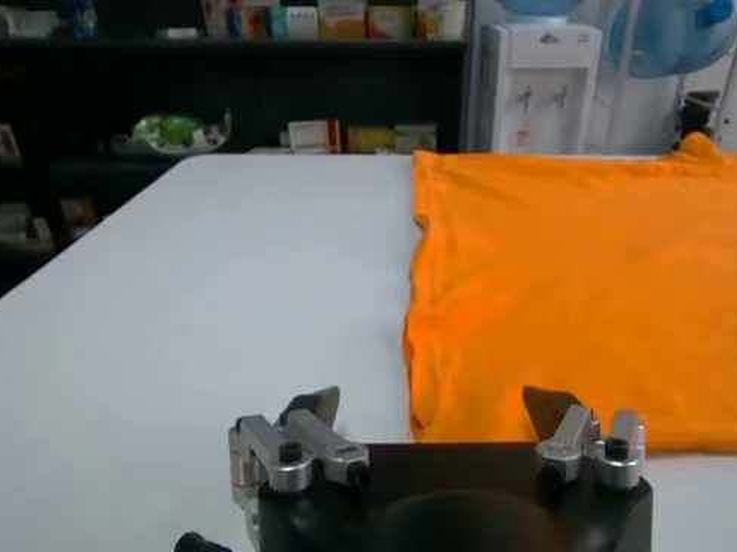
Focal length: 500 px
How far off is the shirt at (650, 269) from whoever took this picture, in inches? It's roughly 13.7 in from the lens.
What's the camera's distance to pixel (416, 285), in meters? About 0.328 m from the camera.
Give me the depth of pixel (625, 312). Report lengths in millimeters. Depth: 303 mm.
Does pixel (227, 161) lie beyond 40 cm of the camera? Yes
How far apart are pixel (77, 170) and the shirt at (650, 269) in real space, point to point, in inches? I'd say 69.7 in.
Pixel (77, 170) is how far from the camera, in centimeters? Around 166.4 cm.
